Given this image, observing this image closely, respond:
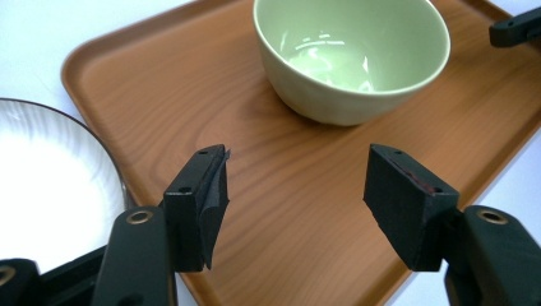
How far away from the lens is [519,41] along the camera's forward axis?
0.657ft

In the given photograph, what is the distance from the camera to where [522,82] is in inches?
10.07

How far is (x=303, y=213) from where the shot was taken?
6.96 inches

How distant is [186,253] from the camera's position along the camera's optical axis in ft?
0.243

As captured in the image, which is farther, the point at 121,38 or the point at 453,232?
the point at 121,38

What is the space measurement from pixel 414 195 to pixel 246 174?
4.87 inches

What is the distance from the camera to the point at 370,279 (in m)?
0.163

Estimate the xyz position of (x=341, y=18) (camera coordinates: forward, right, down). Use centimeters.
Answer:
(22.1, 5.7, -10.8)

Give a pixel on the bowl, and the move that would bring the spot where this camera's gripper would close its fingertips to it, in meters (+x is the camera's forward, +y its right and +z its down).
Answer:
(350, 58), offset (0.116, 0.056, -0.087)

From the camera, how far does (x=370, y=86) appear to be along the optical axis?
219mm

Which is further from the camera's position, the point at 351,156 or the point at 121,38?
the point at 121,38

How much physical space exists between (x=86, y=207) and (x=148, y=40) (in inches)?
5.70

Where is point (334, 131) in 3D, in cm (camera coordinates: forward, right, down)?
(20.9, 4.8, -1.6)

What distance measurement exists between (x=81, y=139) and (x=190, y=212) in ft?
0.436

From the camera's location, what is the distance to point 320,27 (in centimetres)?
22.6

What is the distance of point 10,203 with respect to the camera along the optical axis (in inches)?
6.29

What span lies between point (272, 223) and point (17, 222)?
0.478ft

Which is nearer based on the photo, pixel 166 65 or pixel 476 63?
pixel 166 65
